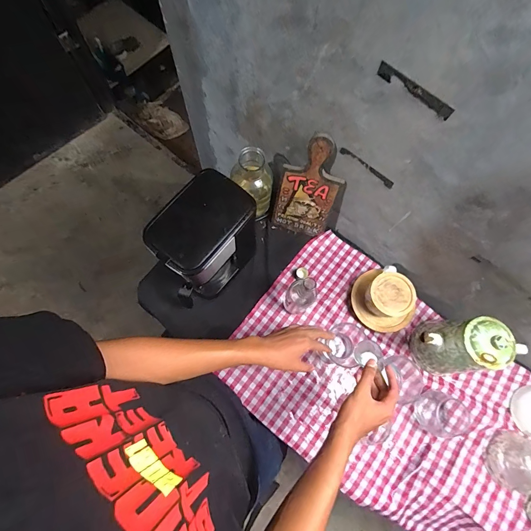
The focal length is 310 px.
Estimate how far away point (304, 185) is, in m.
0.720
